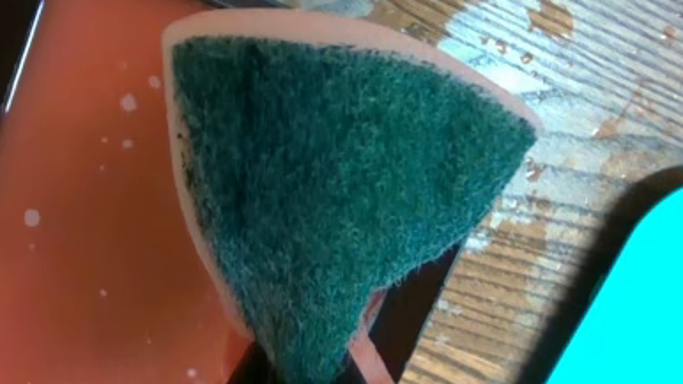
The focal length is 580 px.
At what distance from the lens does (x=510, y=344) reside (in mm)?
262

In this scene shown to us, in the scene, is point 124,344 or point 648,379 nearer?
point 124,344

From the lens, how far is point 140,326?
0.790 feet

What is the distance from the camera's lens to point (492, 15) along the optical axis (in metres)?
0.237

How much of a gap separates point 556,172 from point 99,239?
0.635ft

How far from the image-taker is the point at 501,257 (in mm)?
254

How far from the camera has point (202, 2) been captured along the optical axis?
0.216 m

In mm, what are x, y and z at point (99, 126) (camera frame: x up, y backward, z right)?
(26, -222, -97)

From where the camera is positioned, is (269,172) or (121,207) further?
(121,207)

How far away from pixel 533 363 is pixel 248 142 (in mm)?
225

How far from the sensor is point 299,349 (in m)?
0.076

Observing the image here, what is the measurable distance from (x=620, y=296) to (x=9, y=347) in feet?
0.864

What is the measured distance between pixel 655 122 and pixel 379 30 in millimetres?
125

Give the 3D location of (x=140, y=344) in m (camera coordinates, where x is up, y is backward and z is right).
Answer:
(-0.065, -0.242, -0.086)

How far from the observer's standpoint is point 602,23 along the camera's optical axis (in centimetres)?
24.2

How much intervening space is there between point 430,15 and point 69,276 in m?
0.184

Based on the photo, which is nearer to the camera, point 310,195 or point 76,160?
point 310,195

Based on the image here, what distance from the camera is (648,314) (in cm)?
26.2

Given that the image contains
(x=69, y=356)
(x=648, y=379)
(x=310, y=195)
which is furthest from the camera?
(x=648, y=379)

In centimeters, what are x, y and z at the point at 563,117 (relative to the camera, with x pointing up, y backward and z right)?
(3.1, -24.7, 9.2)

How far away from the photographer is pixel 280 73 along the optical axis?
7.8 cm

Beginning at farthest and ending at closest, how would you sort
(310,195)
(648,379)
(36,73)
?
(648,379) > (36,73) > (310,195)
